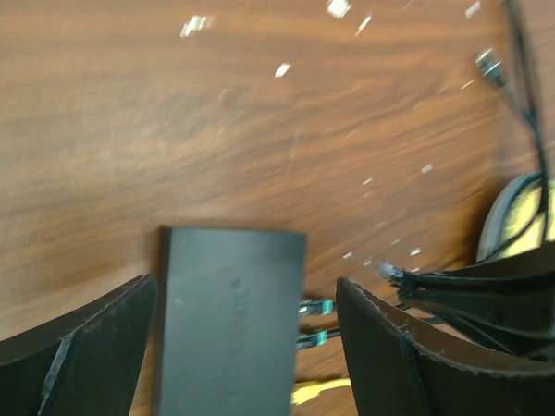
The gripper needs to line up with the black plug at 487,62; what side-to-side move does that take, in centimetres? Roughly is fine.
right: 26

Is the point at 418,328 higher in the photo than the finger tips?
no

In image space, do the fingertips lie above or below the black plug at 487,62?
below

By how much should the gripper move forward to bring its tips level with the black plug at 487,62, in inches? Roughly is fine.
12

